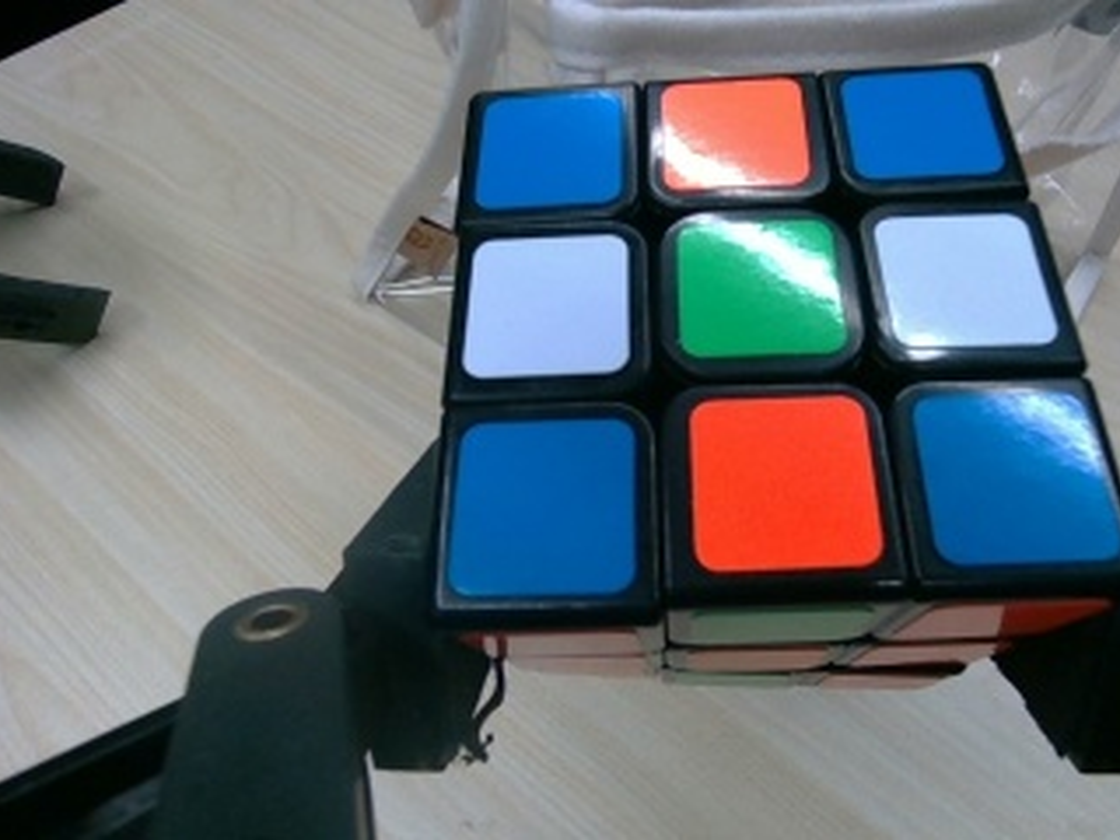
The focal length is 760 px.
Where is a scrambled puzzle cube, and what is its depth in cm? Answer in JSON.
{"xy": [768, 351], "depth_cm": 7.2}
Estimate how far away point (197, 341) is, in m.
0.302
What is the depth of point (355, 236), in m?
0.332
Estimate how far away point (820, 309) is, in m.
0.073
